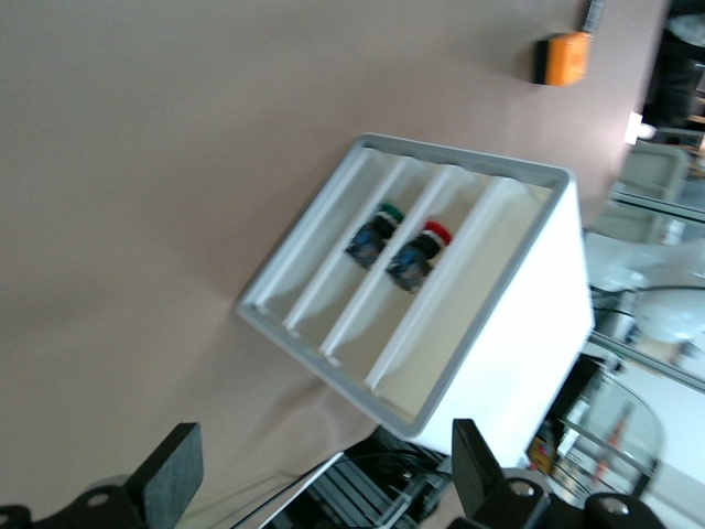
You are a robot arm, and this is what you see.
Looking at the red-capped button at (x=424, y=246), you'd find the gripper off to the left in this shot.
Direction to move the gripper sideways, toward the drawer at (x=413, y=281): right.
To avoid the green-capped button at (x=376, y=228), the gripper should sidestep left.
